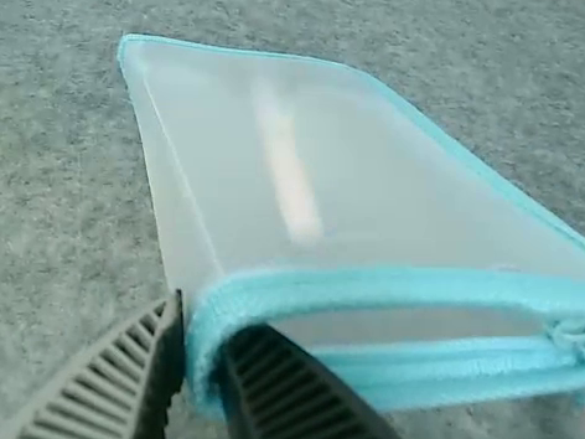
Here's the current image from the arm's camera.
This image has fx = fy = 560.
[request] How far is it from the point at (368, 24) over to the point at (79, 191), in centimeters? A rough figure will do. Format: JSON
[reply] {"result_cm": 20}
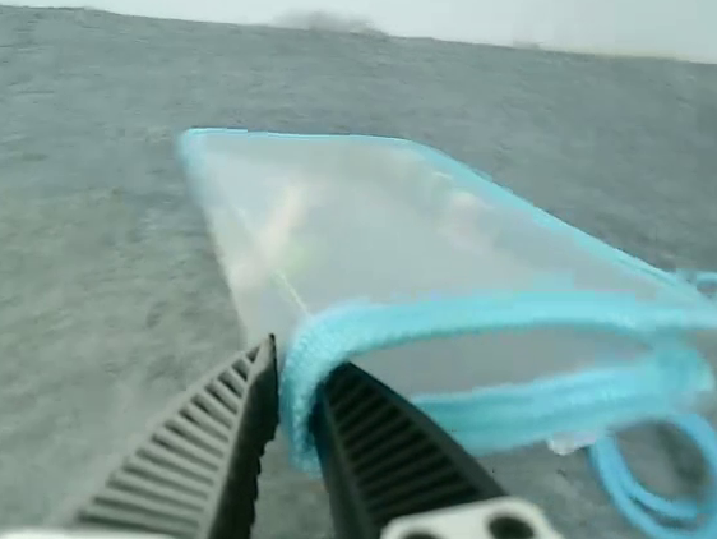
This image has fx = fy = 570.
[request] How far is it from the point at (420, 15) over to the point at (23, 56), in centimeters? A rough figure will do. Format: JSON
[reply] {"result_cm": 24}
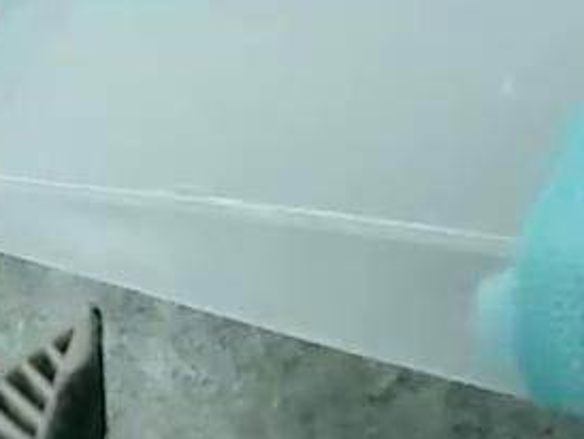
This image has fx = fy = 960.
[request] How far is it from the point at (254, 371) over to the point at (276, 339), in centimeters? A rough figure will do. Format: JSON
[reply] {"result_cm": 1}
